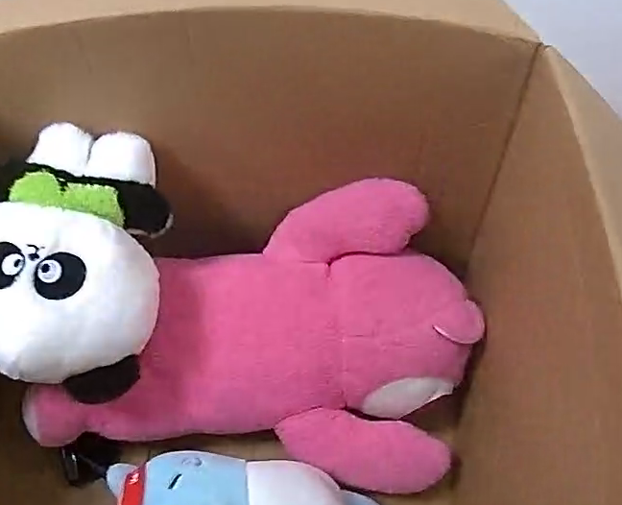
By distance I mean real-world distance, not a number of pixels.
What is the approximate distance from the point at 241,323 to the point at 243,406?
0.059 m

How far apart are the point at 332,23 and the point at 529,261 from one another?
178mm

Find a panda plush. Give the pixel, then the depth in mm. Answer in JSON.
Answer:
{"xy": [47, 290], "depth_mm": 321}

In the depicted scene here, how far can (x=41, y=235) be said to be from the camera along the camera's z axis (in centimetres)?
33.5

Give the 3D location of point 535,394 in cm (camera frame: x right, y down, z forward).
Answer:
(12.3, 6.9, 29.6)

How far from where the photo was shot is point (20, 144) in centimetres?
41.4

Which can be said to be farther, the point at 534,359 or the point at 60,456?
the point at 60,456

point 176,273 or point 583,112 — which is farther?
point 176,273

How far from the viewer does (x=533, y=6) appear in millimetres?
631

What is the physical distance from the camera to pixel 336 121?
1.289 ft

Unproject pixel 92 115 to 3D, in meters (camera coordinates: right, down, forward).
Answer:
(-0.149, -0.104, 0.396)

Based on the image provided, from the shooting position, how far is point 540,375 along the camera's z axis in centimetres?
29.4

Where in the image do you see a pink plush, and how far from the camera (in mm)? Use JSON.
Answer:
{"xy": [287, 338], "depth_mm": 405}

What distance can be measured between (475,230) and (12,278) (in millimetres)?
329

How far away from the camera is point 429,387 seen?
404mm

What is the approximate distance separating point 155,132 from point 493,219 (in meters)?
0.244

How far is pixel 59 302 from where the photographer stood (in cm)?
32.1

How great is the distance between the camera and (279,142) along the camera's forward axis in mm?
409

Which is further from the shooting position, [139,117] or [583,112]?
[139,117]
